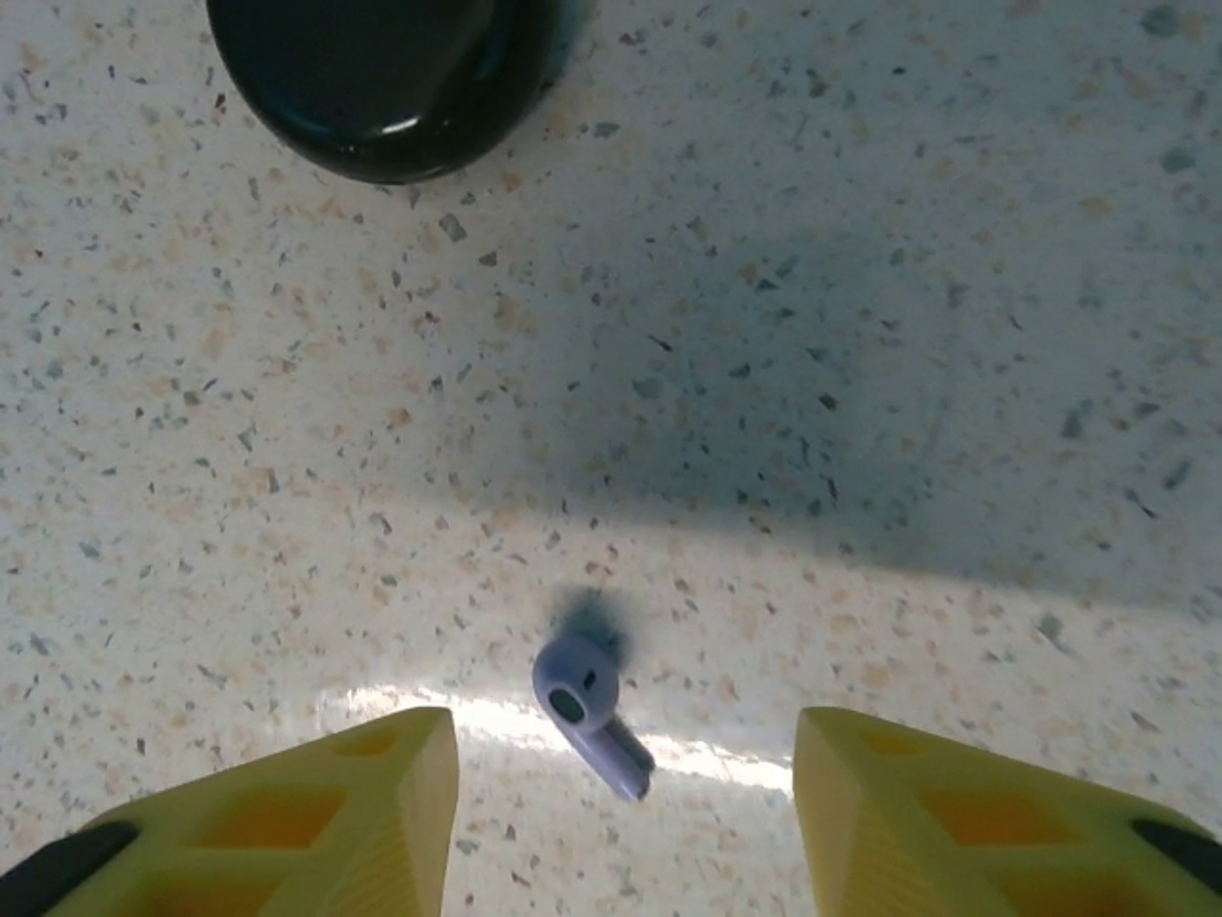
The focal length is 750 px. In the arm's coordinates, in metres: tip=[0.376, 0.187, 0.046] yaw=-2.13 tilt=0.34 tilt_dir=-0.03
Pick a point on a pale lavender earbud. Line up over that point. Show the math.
Pale lavender earbud: at (575, 673)
Going straight down, the gripper lands at: (659, 637)
Gap right in the image ≈ -0.012 m
Gap up in the image ≈ -0.002 m
Image right, in the arm's axes = (cos(yaw), sin(yaw)) = (cos(-2.13), sin(-2.13)) = (-0.531, -0.848)
Image up, in the arm's axes = (-sin(yaw), cos(yaw)) = (0.848, -0.531)
Move = gap right * image right + gap up * image up = -0.012 * (-0.531, -0.848) + (-0.002) * (0.848, -0.531) = (0.005, 0.011) m
Target = tip + move = (0.376, 0.187) + (0.005, 0.011) = (0.381, 0.198) m
Distance to move = sqrt(0.005^2 + 0.011^2) = 0.012 m
Already lined up (within 0.02 m)? 0.012 < 0.02, so yes
